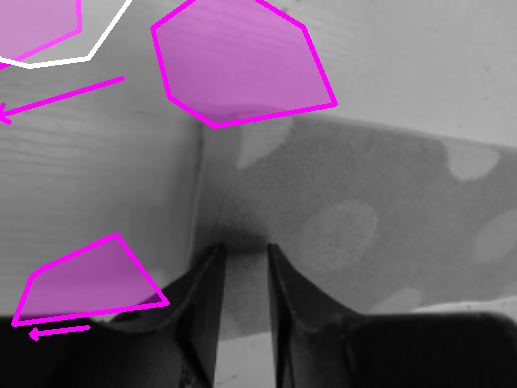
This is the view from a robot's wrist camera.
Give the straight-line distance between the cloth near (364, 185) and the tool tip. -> Around 0.069 m.
